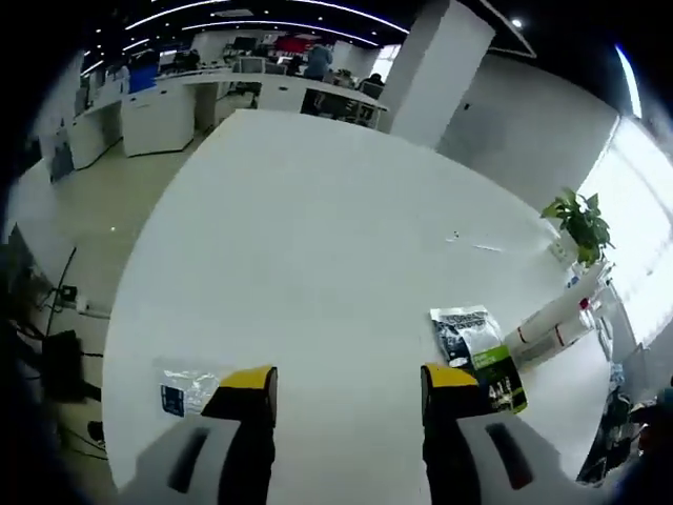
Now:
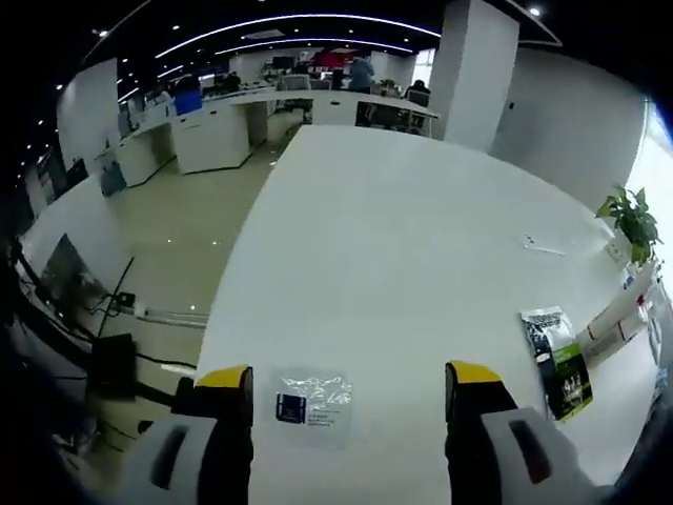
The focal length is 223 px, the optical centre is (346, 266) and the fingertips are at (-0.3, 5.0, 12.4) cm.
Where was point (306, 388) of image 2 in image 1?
[183, 381]
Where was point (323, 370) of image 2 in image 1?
[208, 364]
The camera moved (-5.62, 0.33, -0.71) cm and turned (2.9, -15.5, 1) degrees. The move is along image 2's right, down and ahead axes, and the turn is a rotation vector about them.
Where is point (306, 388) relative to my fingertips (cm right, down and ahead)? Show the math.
In image 1: (183, 381)
Lens distortion: too large to triangulate
Depth by eye: about 15.1 cm
Right of the camera: about -3.1 cm
Down from the camera: about 9.4 cm
From the fingertips = (right, down, depth) - fingertips = (-3.1, 9.4, 15.1) - (-0.3, 5.0, 12.4) = (-2.8, 4.4, 2.7) cm
Would closing now pinch that exact spot? no
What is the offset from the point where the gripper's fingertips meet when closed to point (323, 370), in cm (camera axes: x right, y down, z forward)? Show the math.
In image 1: (208, 364)
Lens distortion: too large to triangulate
Depth by eye: about 16.3 cm
Right of the camera: about -1.8 cm
Down from the camera: about 8.3 cm
From the fingertips = (right, down, depth) - fingertips = (-1.8, 8.3, 16.3) - (-0.3, 5.0, 12.4) = (-1.5, 3.3, 3.9) cm
Would closing now pinch that exact spot? no
